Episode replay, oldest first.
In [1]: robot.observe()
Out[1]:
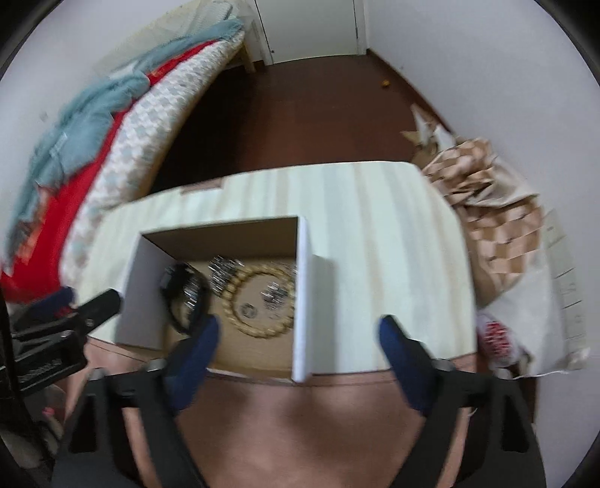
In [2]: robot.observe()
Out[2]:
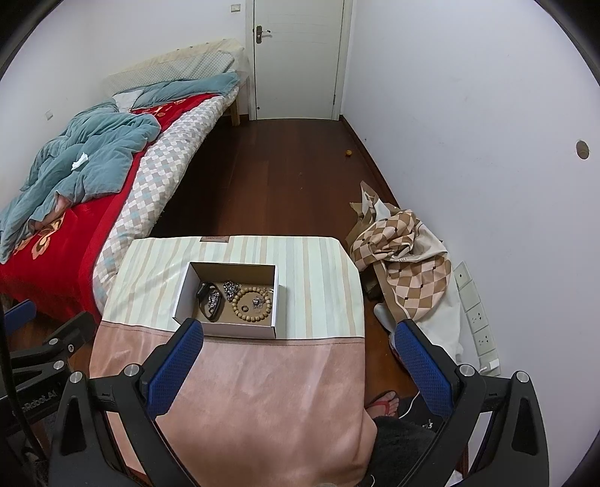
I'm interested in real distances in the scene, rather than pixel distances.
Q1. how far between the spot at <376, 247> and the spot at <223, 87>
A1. 1.549 meters

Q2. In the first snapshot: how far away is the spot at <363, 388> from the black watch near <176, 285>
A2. 0.212 meters

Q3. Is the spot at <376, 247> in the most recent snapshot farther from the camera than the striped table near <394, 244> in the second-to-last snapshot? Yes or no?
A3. Yes

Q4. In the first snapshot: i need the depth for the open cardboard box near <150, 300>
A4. 0.208 meters

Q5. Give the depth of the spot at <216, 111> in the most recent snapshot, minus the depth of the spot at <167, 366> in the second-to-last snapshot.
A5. 1.091 meters

